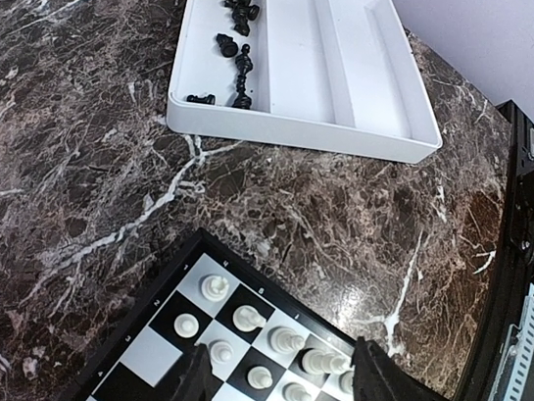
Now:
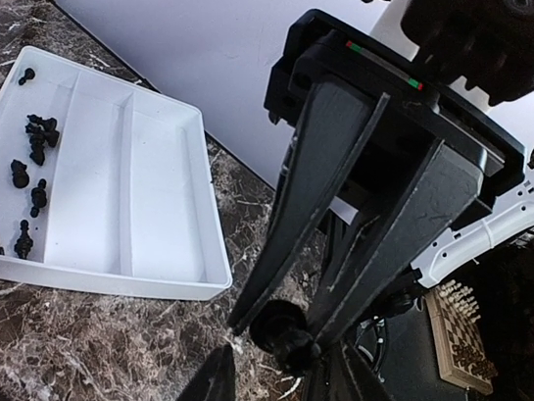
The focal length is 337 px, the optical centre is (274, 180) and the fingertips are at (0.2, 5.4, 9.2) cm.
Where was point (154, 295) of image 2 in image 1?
[372, 154]
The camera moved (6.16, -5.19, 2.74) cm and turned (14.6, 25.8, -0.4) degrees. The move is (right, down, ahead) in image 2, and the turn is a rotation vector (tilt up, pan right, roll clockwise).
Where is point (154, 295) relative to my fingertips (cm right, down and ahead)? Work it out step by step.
Same point in image 1: (372, 154)
Lens distortion: too large to triangulate
Depth ≈ 29.6 cm
Right of the camera ≈ -11.6 cm
Down from the camera ≈ 11.0 cm
Offset = (right, down, depth) - fingertips = (-11.6, 11.0, 29.6) - (0.2, 5.4, 9.2) = (-11.8, 5.6, 20.4) cm
If I closed now, would that point be between the fingertips? no
